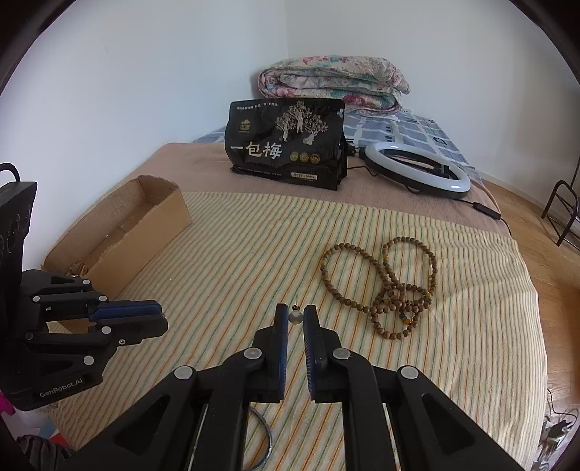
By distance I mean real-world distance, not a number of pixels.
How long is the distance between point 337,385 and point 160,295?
9.01 inches

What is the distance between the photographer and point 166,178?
454mm

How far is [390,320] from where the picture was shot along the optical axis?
0.190 metres

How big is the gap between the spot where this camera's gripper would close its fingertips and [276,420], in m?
0.096

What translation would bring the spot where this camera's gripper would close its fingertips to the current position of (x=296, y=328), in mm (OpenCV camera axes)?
(4, 33, 66)

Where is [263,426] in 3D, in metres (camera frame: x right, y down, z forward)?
(-0.021, 0.135, 0.134)

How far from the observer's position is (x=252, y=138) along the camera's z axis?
14.75 inches

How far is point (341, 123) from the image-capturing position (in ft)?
0.977

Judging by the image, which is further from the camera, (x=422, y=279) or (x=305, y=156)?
(x=305, y=156)

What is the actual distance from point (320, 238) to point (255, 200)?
5.24 inches

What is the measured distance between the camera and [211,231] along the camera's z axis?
0.298 metres

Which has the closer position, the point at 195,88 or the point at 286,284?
the point at 286,284

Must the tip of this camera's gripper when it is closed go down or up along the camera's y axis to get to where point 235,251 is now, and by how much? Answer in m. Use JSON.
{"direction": "up", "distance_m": 0.037}

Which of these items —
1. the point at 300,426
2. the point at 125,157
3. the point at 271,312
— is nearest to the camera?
the point at 300,426

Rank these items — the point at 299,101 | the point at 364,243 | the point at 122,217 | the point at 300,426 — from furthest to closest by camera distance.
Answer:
the point at 122,217 → the point at 299,101 → the point at 364,243 → the point at 300,426

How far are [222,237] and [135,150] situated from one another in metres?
0.557

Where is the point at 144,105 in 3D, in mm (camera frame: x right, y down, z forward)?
(-469, -468, 484)

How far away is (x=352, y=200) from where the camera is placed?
337 mm

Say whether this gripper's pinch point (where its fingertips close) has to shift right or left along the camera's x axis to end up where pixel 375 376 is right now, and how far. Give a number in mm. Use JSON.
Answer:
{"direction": "right", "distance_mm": 30}

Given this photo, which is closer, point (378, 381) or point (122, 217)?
point (378, 381)

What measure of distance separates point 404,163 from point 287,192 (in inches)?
11.25

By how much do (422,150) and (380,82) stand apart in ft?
1.818

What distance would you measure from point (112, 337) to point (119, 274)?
0.160 metres

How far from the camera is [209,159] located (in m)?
0.507

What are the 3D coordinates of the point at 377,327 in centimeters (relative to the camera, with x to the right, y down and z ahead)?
(7.7, 6.8, 18.2)

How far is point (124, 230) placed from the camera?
12.08 inches

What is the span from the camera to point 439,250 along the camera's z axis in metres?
0.241
